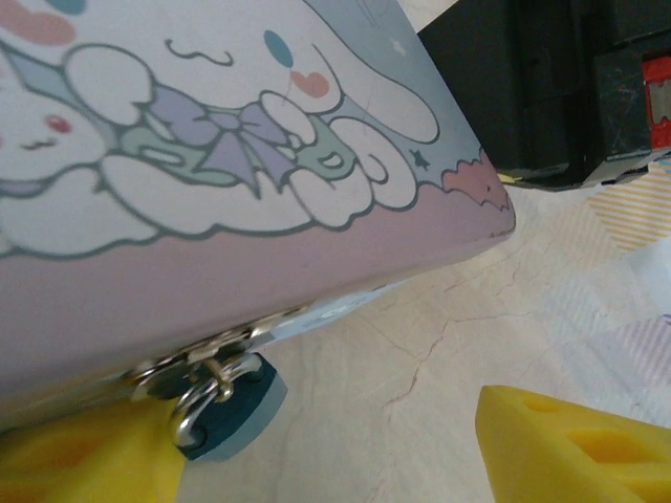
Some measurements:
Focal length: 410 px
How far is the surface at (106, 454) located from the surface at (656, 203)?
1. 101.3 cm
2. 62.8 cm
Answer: 2. 62.8 cm
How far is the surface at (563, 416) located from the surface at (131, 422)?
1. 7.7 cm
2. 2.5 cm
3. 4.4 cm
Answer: 1. 7.7 cm
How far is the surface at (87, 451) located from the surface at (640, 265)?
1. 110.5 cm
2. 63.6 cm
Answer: 2. 63.6 cm
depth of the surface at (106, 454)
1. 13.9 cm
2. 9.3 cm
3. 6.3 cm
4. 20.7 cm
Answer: 3. 6.3 cm
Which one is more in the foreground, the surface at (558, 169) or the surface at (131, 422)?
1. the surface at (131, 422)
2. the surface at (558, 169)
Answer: 1. the surface at (131, 422)
